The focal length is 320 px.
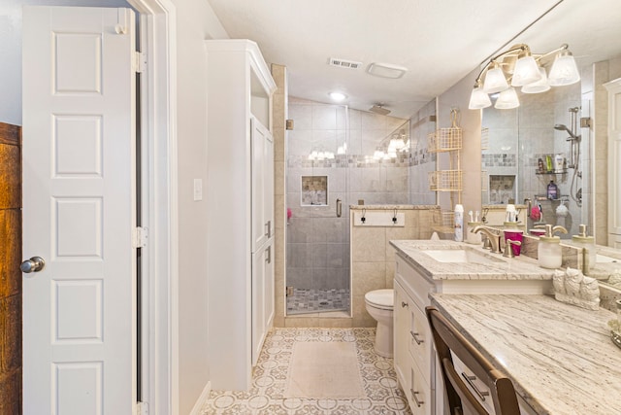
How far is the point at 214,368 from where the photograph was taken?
1.98 m

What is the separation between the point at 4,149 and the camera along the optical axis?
133 cm

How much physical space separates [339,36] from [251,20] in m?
0.59

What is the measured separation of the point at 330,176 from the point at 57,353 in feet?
8.46

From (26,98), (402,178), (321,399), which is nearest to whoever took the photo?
(26,98)

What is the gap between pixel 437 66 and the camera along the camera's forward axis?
241 centimetres

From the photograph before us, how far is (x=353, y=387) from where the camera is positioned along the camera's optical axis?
2.05 metres

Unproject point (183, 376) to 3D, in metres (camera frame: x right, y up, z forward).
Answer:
(-0.63, -0.84, 1.61)

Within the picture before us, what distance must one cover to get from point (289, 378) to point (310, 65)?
7.98 feet

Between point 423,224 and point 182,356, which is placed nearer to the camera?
point 182,356

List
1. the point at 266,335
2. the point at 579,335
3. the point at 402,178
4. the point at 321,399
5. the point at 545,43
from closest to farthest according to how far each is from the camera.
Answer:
the point at 579,335 → the point at 545,43 → the point at 321,399 → the point at 266,335 → the point at 402,178

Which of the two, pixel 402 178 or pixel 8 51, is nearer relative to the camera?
pixel 8 51

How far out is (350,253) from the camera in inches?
116

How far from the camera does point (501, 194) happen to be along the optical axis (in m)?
1.96

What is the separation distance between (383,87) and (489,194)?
1471 millimetres

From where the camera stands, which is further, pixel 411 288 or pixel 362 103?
pixel 362 103

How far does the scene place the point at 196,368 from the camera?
177cm

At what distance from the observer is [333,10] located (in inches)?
74.9

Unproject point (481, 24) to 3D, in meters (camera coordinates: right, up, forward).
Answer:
(0.96, 1.03, 1.83)

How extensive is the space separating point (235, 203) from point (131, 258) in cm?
68

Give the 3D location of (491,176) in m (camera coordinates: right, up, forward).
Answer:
(1.16, 0.20, 2.07)

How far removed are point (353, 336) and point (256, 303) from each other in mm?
1034

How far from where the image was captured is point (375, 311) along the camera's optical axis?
240cm
